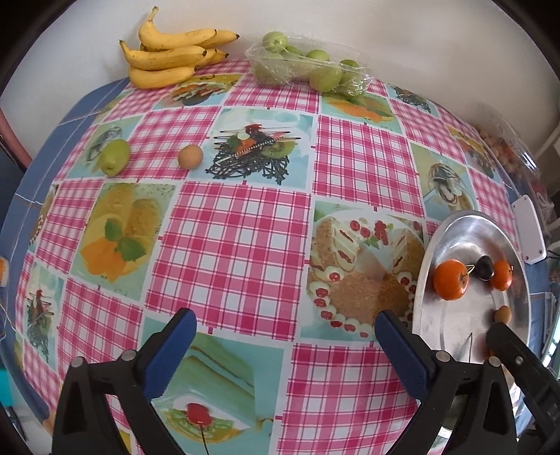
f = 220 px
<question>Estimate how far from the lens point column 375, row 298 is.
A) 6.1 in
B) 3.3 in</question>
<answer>A)</answer>
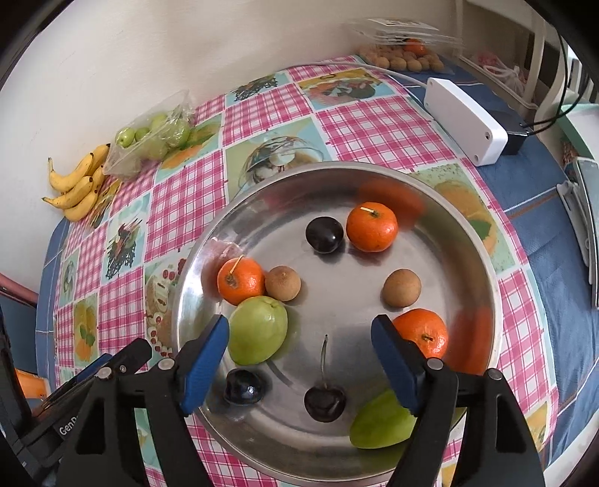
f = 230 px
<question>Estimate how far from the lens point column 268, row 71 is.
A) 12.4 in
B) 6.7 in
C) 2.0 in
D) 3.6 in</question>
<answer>A)</answer>
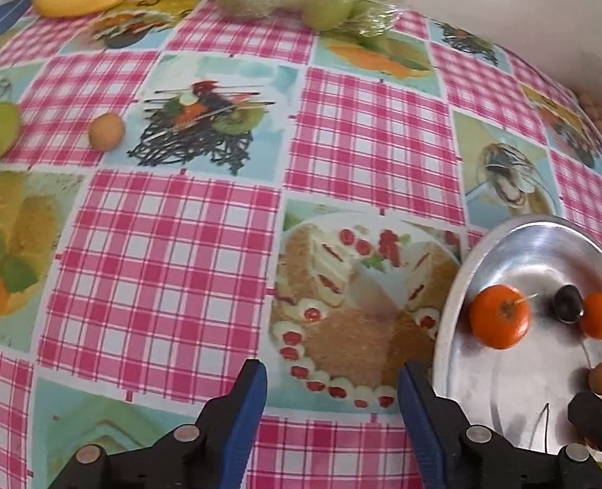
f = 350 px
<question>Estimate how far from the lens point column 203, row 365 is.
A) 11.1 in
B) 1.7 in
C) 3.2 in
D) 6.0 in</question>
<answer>D)</answer>
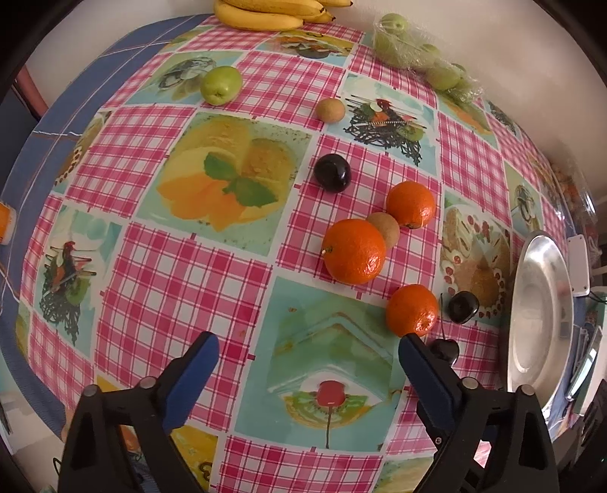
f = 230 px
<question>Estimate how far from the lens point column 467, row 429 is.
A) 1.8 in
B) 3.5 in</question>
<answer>A)</answer>
